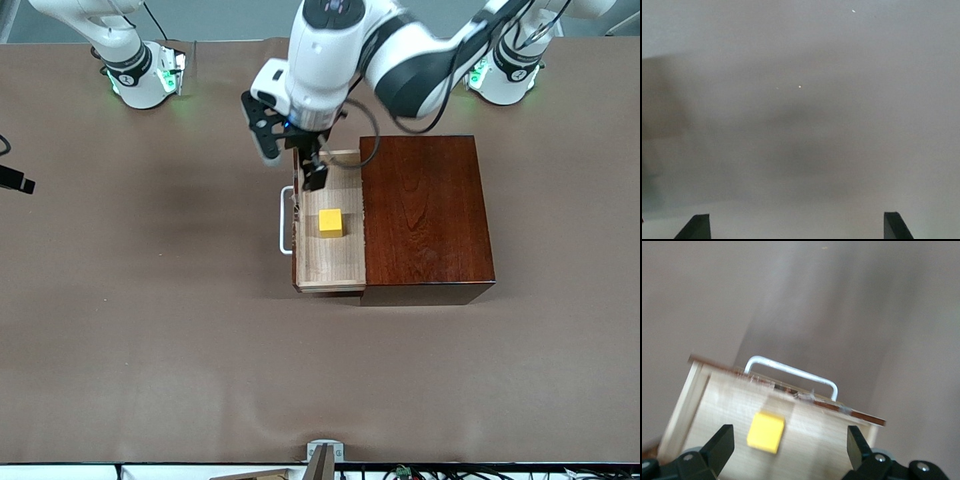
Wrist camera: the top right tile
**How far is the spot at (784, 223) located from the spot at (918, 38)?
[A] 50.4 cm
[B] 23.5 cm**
A

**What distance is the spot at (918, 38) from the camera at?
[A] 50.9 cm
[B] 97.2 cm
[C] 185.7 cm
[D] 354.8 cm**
A

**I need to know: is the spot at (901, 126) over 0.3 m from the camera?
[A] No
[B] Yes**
B

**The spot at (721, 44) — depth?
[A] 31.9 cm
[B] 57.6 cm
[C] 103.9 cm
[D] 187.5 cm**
B

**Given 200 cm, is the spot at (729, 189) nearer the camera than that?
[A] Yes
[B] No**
A

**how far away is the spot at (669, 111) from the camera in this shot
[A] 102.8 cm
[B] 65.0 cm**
B

